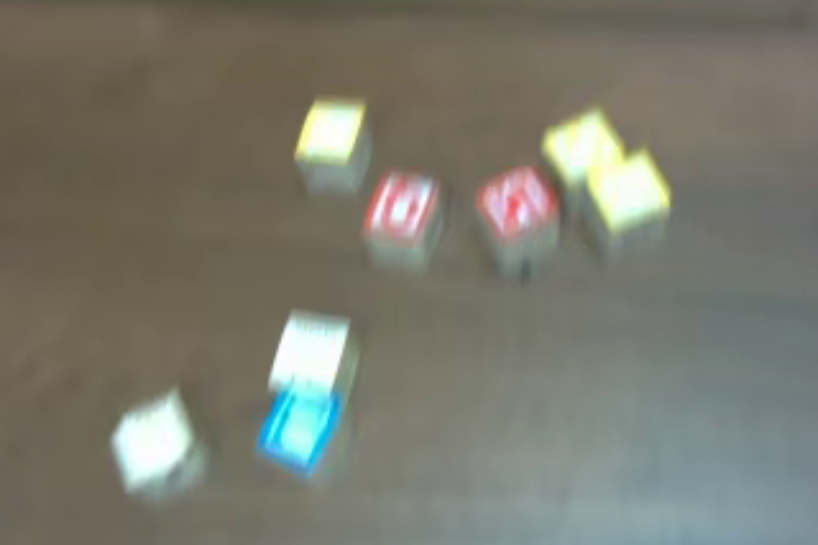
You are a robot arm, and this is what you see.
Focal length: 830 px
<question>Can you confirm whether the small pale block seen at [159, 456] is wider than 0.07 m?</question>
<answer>no</answer>
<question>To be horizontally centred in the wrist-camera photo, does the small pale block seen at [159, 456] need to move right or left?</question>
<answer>right</answer>
